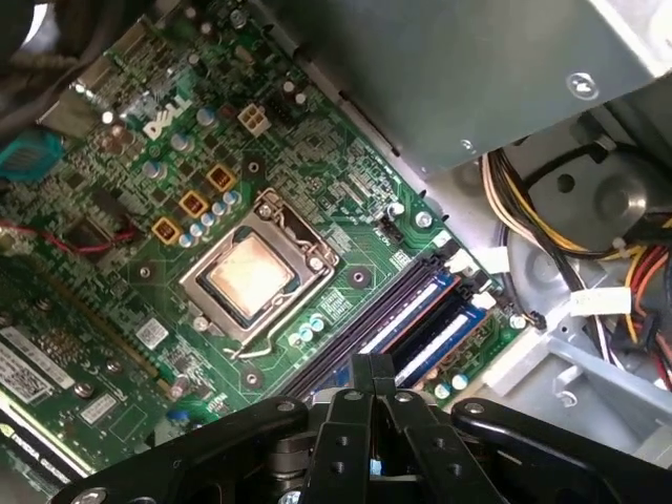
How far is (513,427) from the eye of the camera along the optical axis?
3.94 inches

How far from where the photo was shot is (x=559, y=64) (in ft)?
0.260

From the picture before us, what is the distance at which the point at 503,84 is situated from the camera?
0.324 feet

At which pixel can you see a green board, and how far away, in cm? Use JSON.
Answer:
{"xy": [315, 158], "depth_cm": 20.4}

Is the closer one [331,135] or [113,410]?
[113,410]

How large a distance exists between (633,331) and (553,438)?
13.5 cm

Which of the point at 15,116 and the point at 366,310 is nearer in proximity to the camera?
the point at 15,116

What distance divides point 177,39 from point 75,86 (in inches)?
2.09

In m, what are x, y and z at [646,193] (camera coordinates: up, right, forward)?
(0.034, 0.168, 0.223)

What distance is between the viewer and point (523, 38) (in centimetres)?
8.2

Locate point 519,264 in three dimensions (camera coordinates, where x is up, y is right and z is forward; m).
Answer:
(-0.004, 0.098, 0.222)

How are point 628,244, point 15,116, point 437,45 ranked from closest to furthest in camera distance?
point 437,45 < point 15,116 < point 628,244

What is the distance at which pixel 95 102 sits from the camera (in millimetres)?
197

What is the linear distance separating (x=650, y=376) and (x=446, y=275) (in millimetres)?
140

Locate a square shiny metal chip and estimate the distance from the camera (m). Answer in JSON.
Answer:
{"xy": [249, 275], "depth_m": 0.202}

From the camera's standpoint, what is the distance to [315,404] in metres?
0.125

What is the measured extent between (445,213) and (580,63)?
14.3 centimetres

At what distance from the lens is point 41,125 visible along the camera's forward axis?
7.26 inches

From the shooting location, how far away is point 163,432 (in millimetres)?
183
